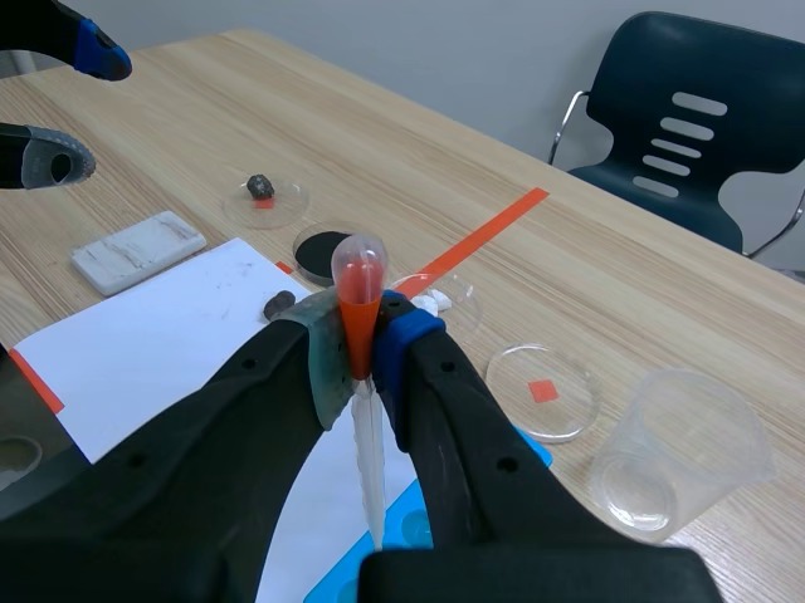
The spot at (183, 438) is 10.6 inches above the table.
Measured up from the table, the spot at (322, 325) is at 9.9 inches.
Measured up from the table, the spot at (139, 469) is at 10.6 inches.
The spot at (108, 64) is 8.0 inches above the table.
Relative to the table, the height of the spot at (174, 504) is 10.5 inches.
